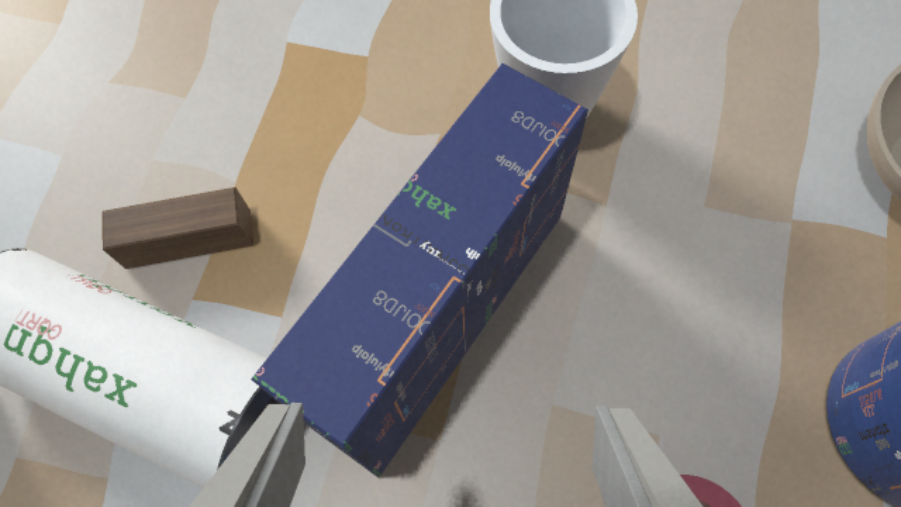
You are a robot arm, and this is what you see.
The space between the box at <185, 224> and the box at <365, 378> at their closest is 7.4 centimetres.
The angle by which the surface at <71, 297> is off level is 32 degrees.
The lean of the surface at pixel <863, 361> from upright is 0 degrees.
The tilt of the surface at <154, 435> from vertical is 49 degrees.
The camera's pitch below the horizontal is 68 degrees.
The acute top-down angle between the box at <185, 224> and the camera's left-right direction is 11 degrees.
